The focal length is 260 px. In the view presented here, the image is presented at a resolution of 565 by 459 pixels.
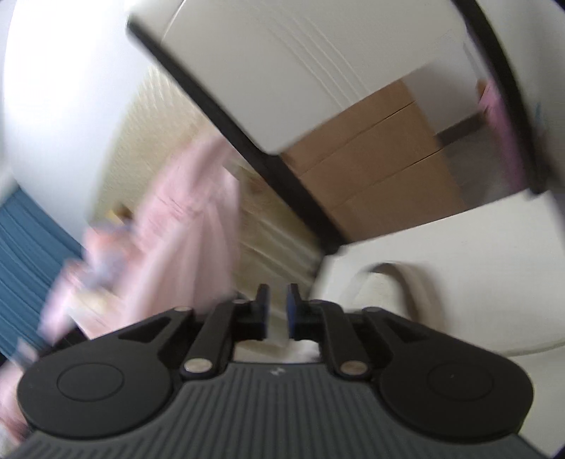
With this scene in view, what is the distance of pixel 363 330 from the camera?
0.078 meters

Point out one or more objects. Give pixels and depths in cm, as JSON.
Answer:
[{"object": "white table", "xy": [477, 247], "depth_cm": 22.7}]

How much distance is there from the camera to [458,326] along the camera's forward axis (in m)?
0.196

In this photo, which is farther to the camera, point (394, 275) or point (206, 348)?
point (394, 275)

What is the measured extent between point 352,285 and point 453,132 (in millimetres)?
957

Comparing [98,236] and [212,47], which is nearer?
[212,47]

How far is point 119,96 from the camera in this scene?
108.0cm

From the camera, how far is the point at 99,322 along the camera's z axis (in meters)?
0.629

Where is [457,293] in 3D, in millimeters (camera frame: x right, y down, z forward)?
(188, 68, 218)

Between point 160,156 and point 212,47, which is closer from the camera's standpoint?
point 212,47

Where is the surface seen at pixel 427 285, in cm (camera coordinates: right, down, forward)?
(17.0, 6.4, 25.4)

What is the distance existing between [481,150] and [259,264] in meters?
0.917

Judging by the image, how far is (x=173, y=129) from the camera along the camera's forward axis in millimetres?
1026

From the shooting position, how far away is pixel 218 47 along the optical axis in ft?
0.826

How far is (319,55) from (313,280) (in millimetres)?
639

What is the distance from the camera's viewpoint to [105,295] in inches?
30.18

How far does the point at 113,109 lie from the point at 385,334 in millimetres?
1567

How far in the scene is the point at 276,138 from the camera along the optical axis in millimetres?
320
